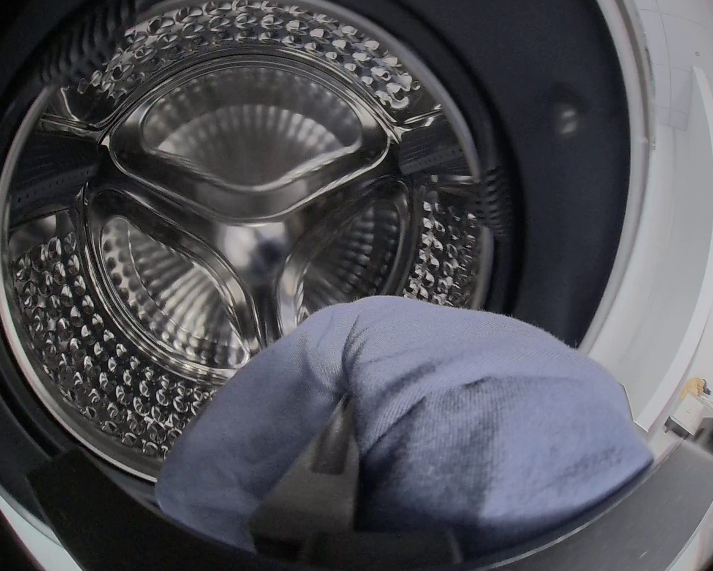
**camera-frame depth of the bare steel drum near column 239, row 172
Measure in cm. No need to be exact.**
23 cm

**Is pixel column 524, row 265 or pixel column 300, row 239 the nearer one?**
pixel column 524, row 265

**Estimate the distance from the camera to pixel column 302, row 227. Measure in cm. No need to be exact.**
27 cm

